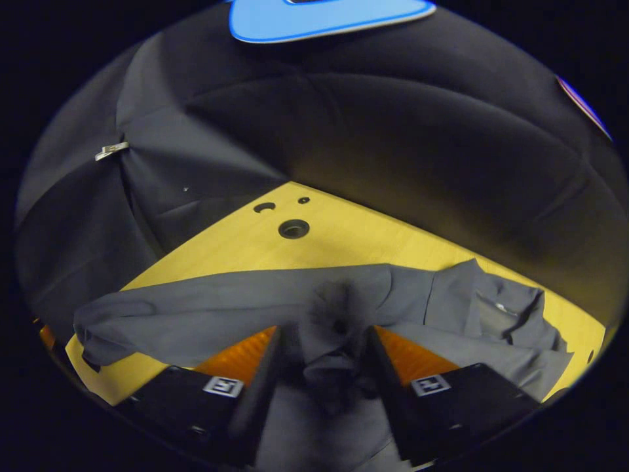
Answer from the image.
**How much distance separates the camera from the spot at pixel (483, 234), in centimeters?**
Relative to the camera, the spot at pixel (483, 234) sits at a depth of 24.1 centimeters.

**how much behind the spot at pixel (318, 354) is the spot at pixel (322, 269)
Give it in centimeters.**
The difference in camera distance, the spot at pixel (322, 269) minus the spot at pixel (318, 354), is 10.4 centimeters.

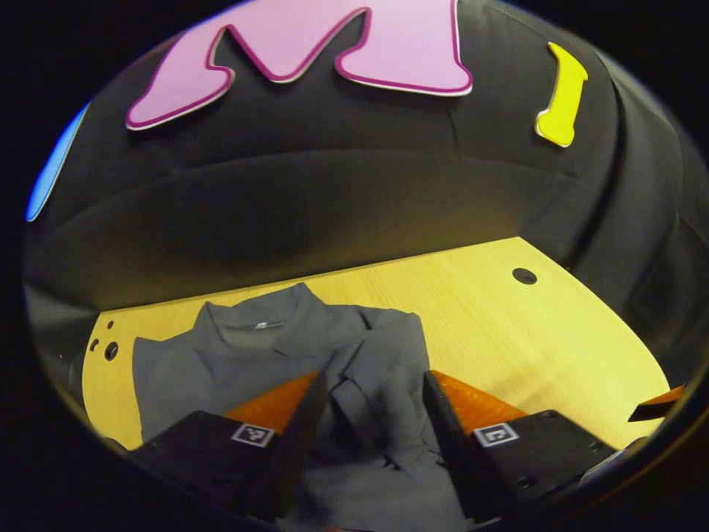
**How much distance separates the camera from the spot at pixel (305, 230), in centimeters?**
Relative to the camera, the spot at pixel (305, 230) sits at a depth of 29.9 centimeters.

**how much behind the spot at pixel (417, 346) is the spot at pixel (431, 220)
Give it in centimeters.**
The difference in camera distance, the spot at pixel (431, 220) minus the spot at pixel (417, 346), is 6.7 centimeters.

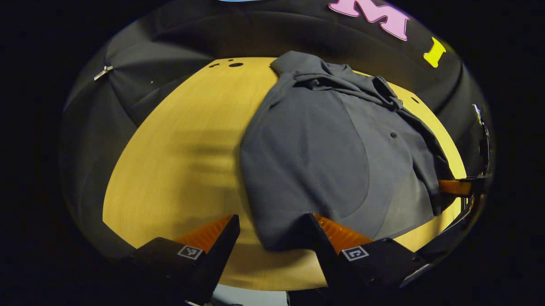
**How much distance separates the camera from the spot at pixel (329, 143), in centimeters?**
Relative to the camera, the spot at pixel (329, 143) sits at a depth of 20.0 centimeters.

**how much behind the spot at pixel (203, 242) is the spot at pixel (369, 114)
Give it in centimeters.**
The difference in camera distance, the spot at pixel (369, 114) minus the spot at pixel (203, 242), is 17.7 centimeters.

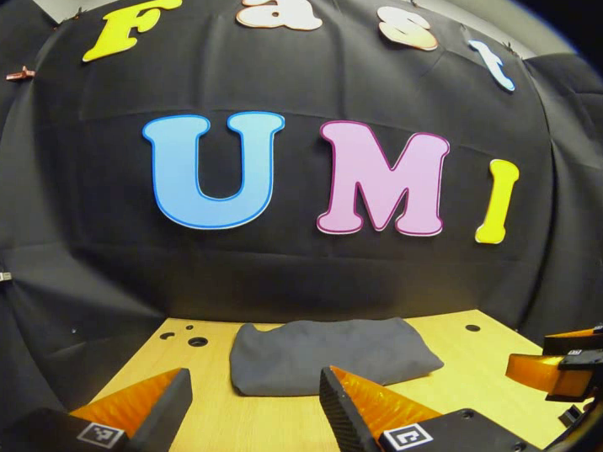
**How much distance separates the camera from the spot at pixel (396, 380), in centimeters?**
Relative to the camera, the spot at pixel (396, 380) sits at a depth of 45.7 centimeters.

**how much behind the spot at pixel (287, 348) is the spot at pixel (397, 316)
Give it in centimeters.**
The difference in camera distance, the spot at pixel (397, 316) minus the spot at pixel (287, 348), is 17.0 centimeters.

